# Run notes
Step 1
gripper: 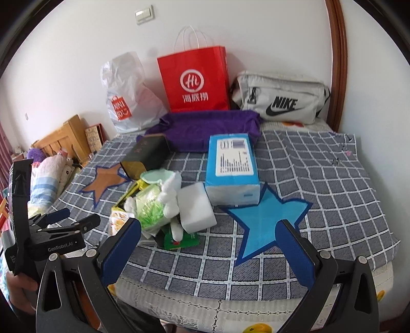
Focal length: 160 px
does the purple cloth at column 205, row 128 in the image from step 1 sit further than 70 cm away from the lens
no
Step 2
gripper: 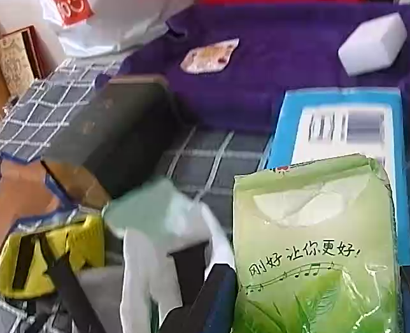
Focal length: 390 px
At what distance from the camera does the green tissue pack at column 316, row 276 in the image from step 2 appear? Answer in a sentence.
Along the camera's viewing axis, the green tissue pack at column 316, row 276 in the image from step 2 is 10.4 cm out.
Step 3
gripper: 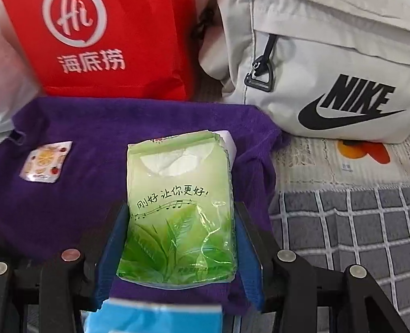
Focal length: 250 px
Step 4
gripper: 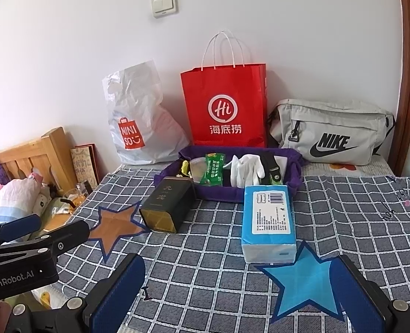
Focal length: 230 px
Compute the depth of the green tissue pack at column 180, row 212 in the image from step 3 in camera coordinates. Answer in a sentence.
From where the picture was taken, the green tissue pack at column 180, row 212 in the image from step 3 is about 10.9 cm away.
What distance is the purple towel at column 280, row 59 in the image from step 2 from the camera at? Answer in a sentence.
Measured from the camera, the purple towel at column 280, row 59 in the image from step 2 is 43.1 cm away.
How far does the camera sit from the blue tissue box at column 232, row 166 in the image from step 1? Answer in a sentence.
Looking through the camera, the blue tissue box at column 232, row 166 in the image from step 1 is about 27.1 cm away.
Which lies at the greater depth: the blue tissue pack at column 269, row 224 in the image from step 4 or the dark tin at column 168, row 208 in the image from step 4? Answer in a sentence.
Ranking the blue tissue pack at column 269, row 224 in the image from step 4 and the dark tin at column 168, row 208 in the image from step 4 by depth, the farther comes out as the dark tin.
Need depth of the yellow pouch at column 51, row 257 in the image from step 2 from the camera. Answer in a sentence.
The yellow pouch at column 51, row 257 in the image from step 2 has a depth from the camera of 30.1 cm.
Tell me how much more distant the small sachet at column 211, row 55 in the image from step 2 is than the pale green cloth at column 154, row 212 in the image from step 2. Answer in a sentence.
The depth gap between the pale green cloth at column 154, row 212 in the image from step 2 and the farther small sachet at column 211, row 55 in the image from step 2 is 16.2 cm.
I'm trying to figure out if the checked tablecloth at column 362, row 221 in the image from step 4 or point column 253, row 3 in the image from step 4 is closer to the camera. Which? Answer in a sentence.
From the camera's viewpoint, the closer of the checked tablecloth at column 362, row 221 in the image from step 4 and point column 253, row 3 in the image from step 4 is the checked tablecloth at column 362, row 221 in the image from step 4.
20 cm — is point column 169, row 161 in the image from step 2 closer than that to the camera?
no
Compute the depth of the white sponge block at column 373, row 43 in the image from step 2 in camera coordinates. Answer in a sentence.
The white sponge block at column 373, row 43 in the image from step 2 is at a depth of 33.3 cm.
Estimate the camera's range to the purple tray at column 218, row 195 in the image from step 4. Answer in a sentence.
The camera is separated from the purple tray at column 218, row 195 in the image from step 4 by 51.5 cm.
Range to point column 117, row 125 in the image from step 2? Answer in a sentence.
The estimated depth of point column 117, row 125 in the image from step 2 from the camera is 32.7 cm.
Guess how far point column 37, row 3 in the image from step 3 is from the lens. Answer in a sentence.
In camera coordinates, point column 37, row 3 in the image from step 3 has a depth of 19.2 cm.
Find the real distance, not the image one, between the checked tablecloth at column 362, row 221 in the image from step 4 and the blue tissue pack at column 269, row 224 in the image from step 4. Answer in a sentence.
The distance separating the checked tablecloth at column 362, row 221 in the image from step 4 and the blue tissue pack at column 269, row 224 in the image from step 4 is roughly 21.7 cm.
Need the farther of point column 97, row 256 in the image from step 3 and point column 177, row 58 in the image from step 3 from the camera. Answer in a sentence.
From the camera's viewpoint, the farther of point column 97, row 256 in the image from step 3 and point column 177, row 58 in the image from step 3 is point column 177, row 58 in the image from step 3.
